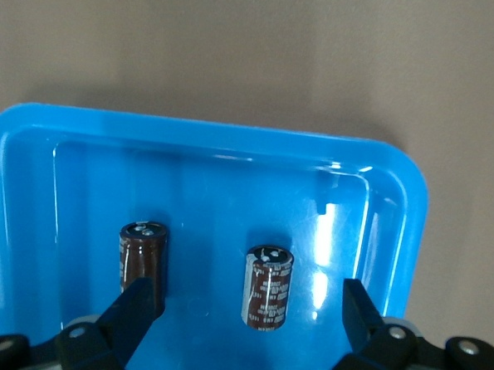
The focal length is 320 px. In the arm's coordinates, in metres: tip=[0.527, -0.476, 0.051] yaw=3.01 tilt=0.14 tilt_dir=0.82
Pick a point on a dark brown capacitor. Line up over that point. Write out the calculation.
Dark brown capacitor: pixel (267, 287)
Where the gripper would land: (255, 267)
Error right in the image ≈ 0.008 m
Error up in the image ≈ -0.012 m
Image right, in the arm's axes = (cos(yaw), sin(yaw)) = (cos(3.01), sin(3.01)) = (-0.991, 0.131)
Image up, in the arm's axes = (-sin(yaw), cos(yaw)) = (-0.131, -0.991)
Move = error right × image right + error up × image up = 0.008 × (-0.991, 0.131) + (-0.012) × (-0.131, -0.991) = (-0.006, 0.013) m
New position = tip + move = (0.527, -0.476) + (-0.006, 0.013) = (0.521, -0.463) m
Length of the move = √((-0.006)² + 0.013²) = 0.014 m
Lined up before the move (within 0.02 m)? 0.014 < 0.02, so yes
